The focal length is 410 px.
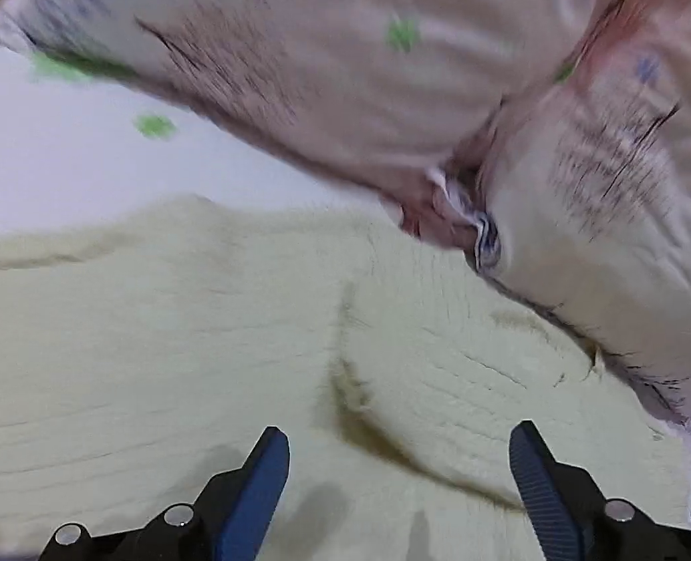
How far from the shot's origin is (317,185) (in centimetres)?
29.0

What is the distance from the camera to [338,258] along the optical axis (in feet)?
0.80

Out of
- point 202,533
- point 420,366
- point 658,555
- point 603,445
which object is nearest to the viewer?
point 658,555

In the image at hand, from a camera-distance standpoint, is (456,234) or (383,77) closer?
(383,77)

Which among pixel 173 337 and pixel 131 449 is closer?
pixel 131 449

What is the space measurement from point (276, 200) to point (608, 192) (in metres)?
0.25

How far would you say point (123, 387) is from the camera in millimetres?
139

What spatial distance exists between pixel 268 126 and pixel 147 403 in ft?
0.66

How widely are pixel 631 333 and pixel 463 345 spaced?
0.21 metres

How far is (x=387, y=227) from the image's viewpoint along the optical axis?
295 mm

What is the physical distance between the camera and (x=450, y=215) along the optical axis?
321 mm

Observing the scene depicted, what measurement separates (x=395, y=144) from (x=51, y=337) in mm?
245

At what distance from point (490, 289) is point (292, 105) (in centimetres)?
21.1

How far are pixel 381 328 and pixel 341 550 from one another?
12.2cm

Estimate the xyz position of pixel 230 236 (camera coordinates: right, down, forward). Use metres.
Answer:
(-0.058, -0.023, 0.202)

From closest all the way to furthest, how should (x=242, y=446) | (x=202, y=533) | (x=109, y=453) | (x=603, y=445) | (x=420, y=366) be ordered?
1. (x=202, y=533)
2. (x=109, y=453)
3. (x=242, y=446)
4. (x=420, y=366)
5. (x=603, y=445)

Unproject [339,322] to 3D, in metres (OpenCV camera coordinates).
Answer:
(-0.003, 0.021, 0.211)

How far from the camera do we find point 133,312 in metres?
0.16

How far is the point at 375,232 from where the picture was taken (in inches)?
10.98

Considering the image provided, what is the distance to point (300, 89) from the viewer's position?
0.802 ft

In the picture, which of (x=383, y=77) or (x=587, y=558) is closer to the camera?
(x=587, y=558)

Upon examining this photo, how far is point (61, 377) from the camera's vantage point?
127 millimetres

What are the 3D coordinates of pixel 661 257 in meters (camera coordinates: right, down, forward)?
(0.268, -0.028, 0.278)
